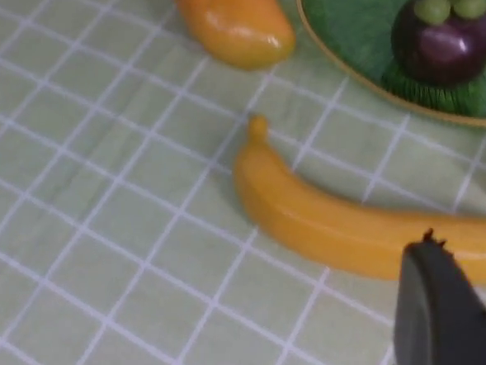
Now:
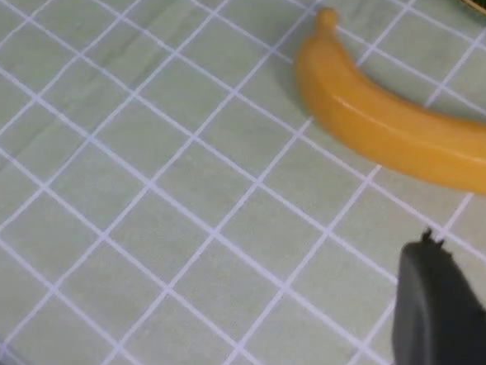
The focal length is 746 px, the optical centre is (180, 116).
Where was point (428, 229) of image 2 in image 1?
[384, 326]
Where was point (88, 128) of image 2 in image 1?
[40, 271]
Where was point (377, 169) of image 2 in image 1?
[327, 272]
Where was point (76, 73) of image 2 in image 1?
[23, 214]
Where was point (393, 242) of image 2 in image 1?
[353, 347]
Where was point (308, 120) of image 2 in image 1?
[254, 230]
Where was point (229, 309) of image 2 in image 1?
out of view
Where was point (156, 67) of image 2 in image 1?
[100, 197]
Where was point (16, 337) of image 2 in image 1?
out of view
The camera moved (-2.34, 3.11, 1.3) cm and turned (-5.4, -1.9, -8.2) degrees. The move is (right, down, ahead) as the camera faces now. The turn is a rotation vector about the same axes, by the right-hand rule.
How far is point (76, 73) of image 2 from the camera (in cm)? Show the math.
Match in image 1: (23, 214)
Lens distortion: small
Corrected for the turn = (23, 214) rotated by (5.4, 1.9, 8.2) degrees = (42, 122)
Shift in y = 122 - 73 = 49 px
Pixels from centre = 122 - 116 = 6 px
Depth = (focal length * move down - pixels from centre * move ahead) / shift = (746 * 3.11 - 6 * 1.3) / 49 = (2320.06 - 7.8) / 49 = 2312.26 / 49 = 47.2 cm
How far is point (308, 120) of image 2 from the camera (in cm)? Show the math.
Match in image 1: (254, 230)
Lens distortion: small
Corrected for the turn = (254, 230) rotated by (5.4, 1.9, 8.2) degrees = (266, 170)
Shift in y = 170 - 120 = 50 px
Pixels from centre = 170 - 116 = 54 px
Depth = (focal length * move down - pixels from centre * move ahead) / shift = (746 * 3.11 - 54 * 1.3) / 50 = (2320.06 - 70.2) / 50 = 2249.86 / 50 = 45.0 cm
